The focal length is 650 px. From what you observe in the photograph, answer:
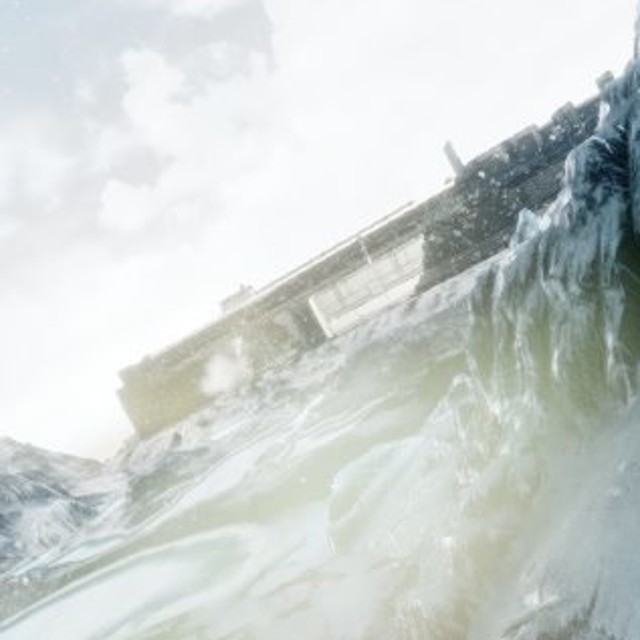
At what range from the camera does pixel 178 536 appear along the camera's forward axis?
54.0ft

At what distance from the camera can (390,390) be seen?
21314 mm

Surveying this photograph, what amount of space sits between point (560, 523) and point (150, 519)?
17830mm

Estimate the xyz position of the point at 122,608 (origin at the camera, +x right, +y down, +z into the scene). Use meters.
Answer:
(-4.63, 6.81, 13.87)

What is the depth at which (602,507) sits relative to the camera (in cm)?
539

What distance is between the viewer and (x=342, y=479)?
11898 mm

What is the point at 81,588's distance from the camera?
1681 cm

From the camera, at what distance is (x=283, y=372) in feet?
125

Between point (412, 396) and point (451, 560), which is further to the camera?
point (412, 396)

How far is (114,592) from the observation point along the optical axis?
15.4 metres

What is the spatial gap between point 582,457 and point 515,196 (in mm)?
33813

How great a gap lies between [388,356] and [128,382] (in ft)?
84.6

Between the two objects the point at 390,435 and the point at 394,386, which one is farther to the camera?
the point at 394,386

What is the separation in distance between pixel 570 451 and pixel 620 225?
207 centimetres

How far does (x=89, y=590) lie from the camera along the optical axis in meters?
16.5

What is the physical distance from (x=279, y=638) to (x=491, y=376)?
13.9ft

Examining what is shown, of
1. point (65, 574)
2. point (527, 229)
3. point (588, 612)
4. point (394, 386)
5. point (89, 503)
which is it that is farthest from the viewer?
point (89, 503)

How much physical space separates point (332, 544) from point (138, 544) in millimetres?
9358

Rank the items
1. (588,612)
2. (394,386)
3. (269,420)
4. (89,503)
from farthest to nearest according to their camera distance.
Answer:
(89,503), (269,420), (394,386), (588,612)

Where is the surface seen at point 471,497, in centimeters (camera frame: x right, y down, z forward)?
(142, 174, 634)

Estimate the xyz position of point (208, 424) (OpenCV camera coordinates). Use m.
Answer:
(-6.21, 5.90, 34.93)

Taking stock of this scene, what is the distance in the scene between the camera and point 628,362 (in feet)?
19.0

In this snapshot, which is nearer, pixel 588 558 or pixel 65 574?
pixel 588 558
